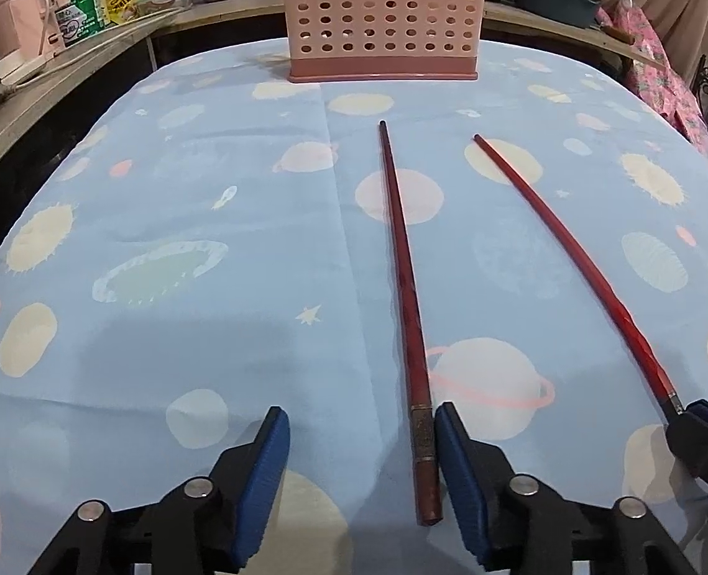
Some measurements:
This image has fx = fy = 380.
- the pink perforated utensil basket depth value: 0.273 meters
- measured depth of the dark red chopstick at pixel <404, 308>: 0.151 meters
